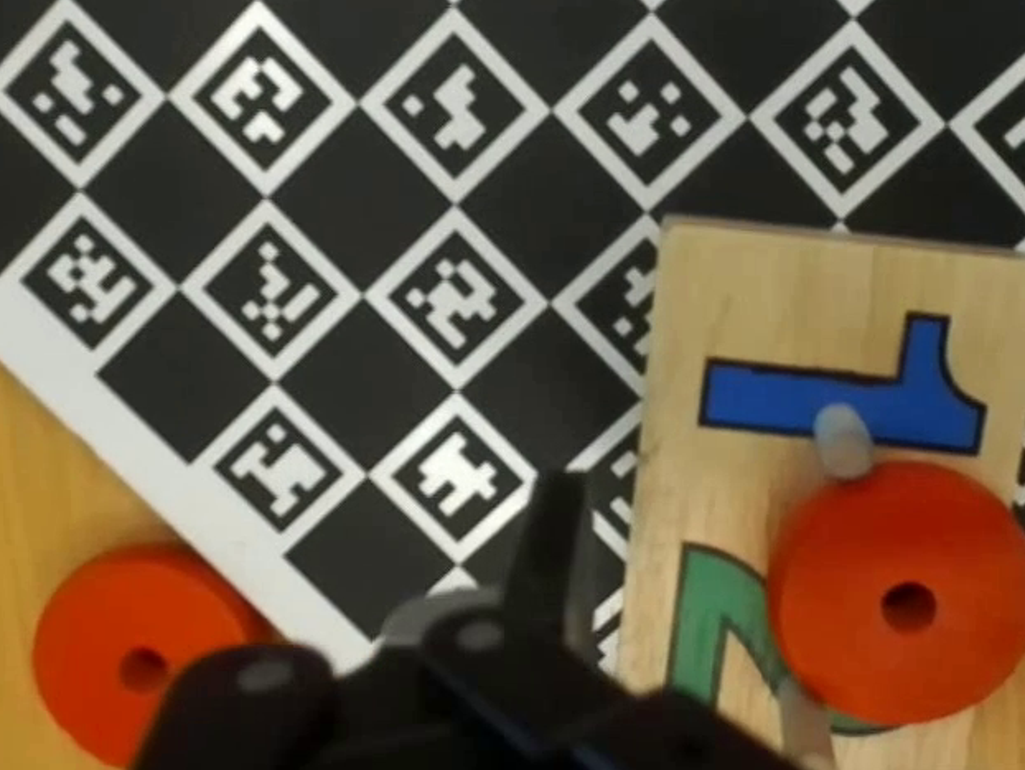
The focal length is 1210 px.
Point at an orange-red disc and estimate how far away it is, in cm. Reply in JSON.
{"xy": [905, 582], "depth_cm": 16.2}
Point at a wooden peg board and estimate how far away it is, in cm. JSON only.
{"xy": [780, 297], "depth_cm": 16.3}
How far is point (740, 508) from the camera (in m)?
0.170
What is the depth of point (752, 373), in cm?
16.5
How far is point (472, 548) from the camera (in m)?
0.189
